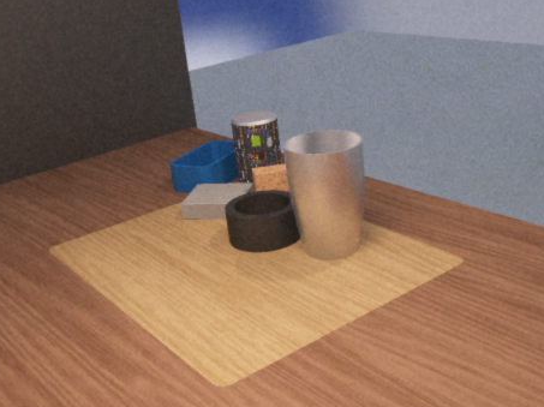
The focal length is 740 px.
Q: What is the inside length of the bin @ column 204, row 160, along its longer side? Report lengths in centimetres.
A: Roughly 12 cm.
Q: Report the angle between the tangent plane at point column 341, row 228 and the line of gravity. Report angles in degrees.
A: Roughly 8°.
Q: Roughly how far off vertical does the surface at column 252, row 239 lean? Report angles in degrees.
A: Roughly 0°.
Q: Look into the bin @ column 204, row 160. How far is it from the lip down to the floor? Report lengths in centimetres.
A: Roughly 4 cm.
